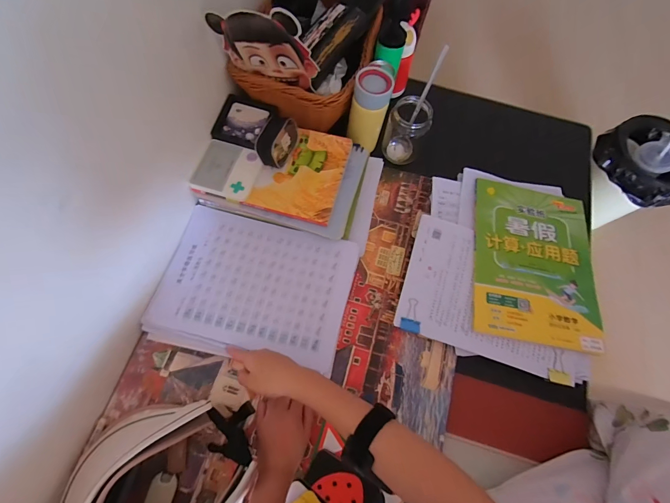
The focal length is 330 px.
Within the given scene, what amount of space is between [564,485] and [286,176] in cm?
58.5

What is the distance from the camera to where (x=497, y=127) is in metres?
0.755

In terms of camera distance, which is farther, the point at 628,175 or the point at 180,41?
the point at 628,175

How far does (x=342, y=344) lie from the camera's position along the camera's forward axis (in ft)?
1.737

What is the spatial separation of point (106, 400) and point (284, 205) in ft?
1.303

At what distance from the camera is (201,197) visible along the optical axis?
0.549 metres

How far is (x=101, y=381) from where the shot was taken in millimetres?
485

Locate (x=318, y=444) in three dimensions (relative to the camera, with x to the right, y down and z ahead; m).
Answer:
(-0.023, 0.281, 0.476)

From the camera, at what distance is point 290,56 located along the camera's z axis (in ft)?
1.552

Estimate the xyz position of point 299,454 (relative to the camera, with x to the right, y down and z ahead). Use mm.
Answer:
(-49, 278, 449)

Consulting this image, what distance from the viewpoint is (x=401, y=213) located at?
61.8 centimetres

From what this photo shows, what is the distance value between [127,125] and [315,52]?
1.007 ft

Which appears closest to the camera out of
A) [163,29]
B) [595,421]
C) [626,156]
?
[163,29]

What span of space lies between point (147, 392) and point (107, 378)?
64 millimetres

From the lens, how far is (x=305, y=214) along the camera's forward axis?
533 mm

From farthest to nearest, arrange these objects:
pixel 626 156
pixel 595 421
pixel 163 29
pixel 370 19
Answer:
pixel 626 156 → pixel 370 19 → pixel 595 421 → pixel 163 29

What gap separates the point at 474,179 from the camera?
61.7 cm

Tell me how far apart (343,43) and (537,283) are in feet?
1.720

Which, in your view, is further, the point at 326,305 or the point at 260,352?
the point at 326,305

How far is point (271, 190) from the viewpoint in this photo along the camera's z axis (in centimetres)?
54.5

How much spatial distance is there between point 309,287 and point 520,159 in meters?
0.594

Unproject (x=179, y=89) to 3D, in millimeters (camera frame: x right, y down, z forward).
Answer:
(-230, -240, 484)

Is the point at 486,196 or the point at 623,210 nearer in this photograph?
the point at 486,196
